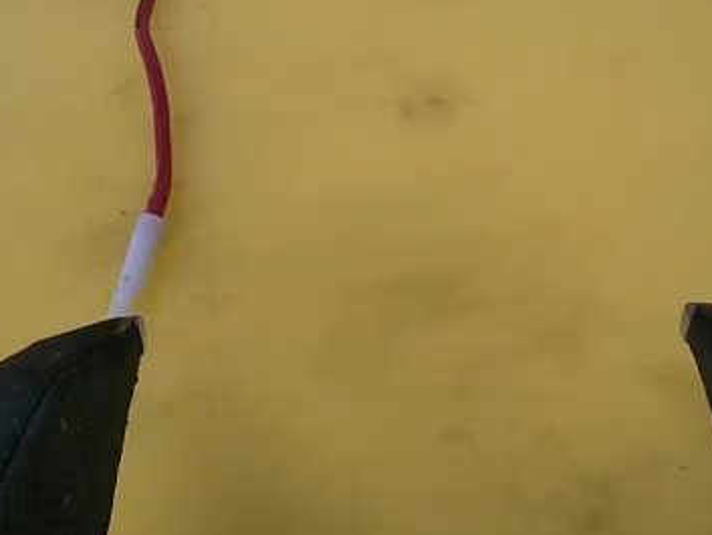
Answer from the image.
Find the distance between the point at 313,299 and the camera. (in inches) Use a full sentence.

Relative to the camera, the point at 313,299 sits at a depth of 5 inches.

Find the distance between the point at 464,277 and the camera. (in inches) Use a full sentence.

Relative to the camera, the point at 464,277 sits at a depth of 5 inches.

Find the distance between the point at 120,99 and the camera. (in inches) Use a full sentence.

Relative to the camera, the point at 120,99 sits at a depth of 7 inches.

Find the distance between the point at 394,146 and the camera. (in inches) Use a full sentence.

Relative to the camera, the point at 394,146 sits at a depth of 6 inches.

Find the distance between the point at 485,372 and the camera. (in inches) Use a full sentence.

Relative to the camera, the point at 485,372 sits at a depth of 5 inches.

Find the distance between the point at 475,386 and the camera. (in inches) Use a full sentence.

Relative to the camera, the point at 475,386 sits at a depth of 5 inches.

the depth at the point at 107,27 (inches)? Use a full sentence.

The estimated depth of the point at 107,27 from the camera is 7 inches.

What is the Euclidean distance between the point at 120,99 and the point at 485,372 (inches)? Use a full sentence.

The segment joining the point at 120,99 and the point at 485,372 has a length of 4 inches.

